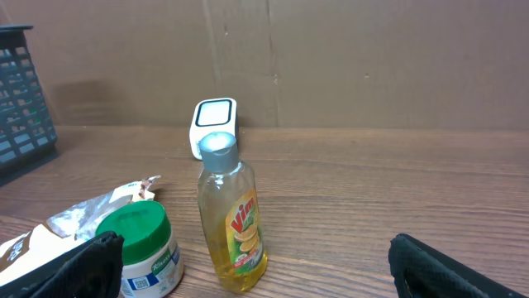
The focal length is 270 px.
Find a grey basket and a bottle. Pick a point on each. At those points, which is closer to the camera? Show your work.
Grey basket: pixel (28, 136), depth ≈ 55.6 cm
Bottle: pixel (228, 207), depth ≈ 22.7 cm
Depths: 22.7 < 55.6
Closer: bottle
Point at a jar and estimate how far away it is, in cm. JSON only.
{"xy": [138, 222], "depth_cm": 26.0}
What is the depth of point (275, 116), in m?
0.64
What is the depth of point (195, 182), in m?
0.47
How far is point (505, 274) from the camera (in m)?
0.26
